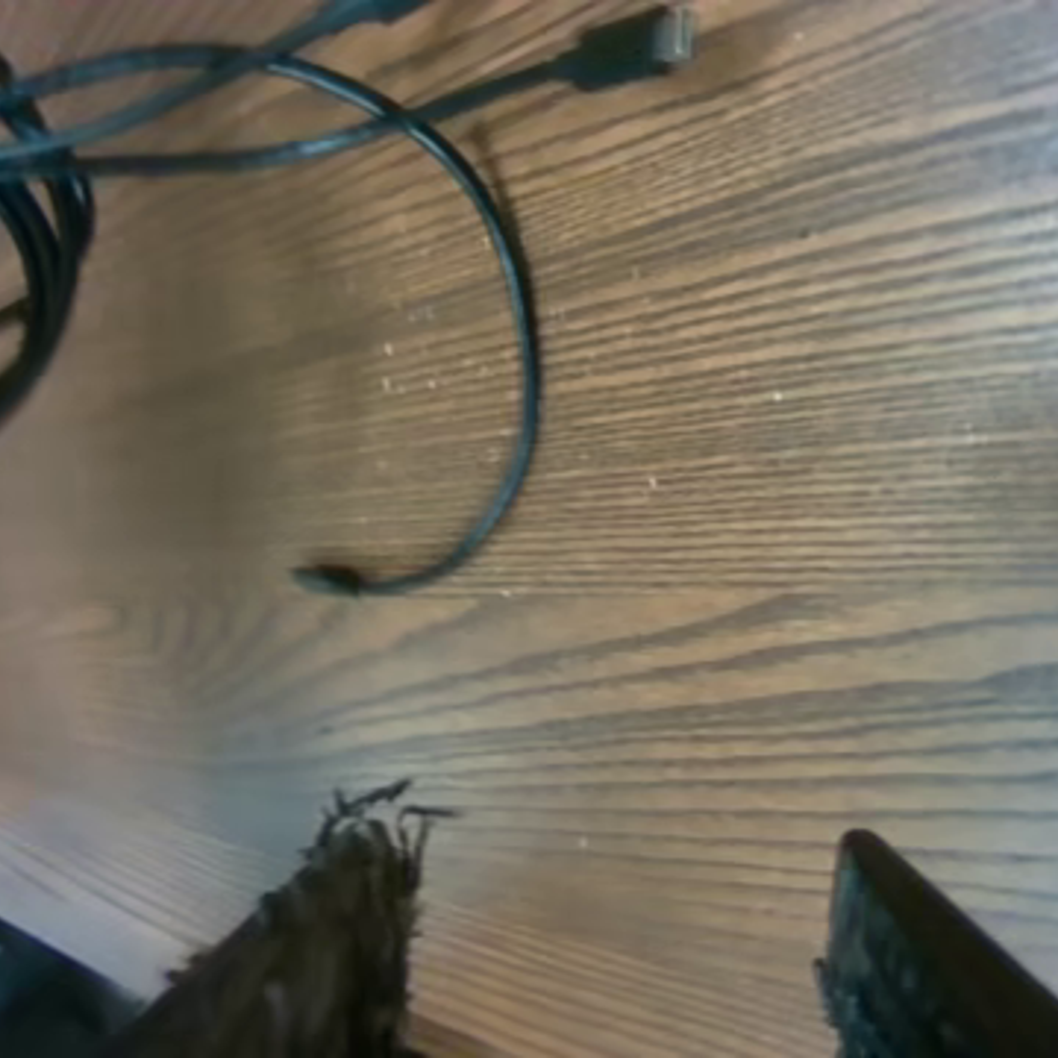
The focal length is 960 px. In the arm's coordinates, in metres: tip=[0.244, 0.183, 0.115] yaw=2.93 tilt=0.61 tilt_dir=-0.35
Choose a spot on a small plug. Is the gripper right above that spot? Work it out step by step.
Small plug: at (630, 48)
Spot straight below the gripper: (990, 520)
Gap right in the image ≈ -0.087 m
Gap up in the image ≈ 0.092 m
Image right, in the arm's axes = (cos(yaw), sin(yaw)) = (cos(2.93), sin(2.93)) = (-0.978, 0.210)
Image up, in the arm's axes = (-sin(yaw), cos(yaw)) = (-0.210, -0.978)
Move = gap right * image right + gap up * image up = -0.087 * (-0.978, 0.210) + 0.092 * (-0.210, -0.978) = (0.066, -0.108) m
Goal = tip + move = (0.244, 0.183) + (0.066, -0.108) = (0.310, 0.075) m
Length of the move = sqrt(0.066^2 + (-0.108)^2) = 0.127 m
Lined up (within 0.02 m)? 0.127 >= 0.02, so no
